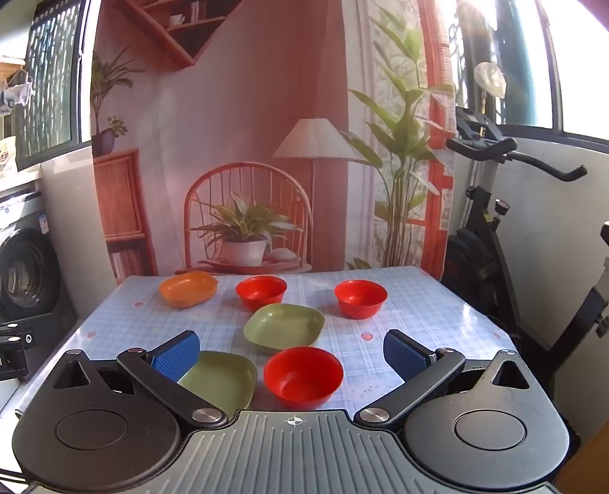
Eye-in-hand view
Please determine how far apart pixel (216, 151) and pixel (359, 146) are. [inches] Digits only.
16.9
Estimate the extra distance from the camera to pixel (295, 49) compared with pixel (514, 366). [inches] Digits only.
23.5
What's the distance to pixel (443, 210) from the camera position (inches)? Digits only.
34.8
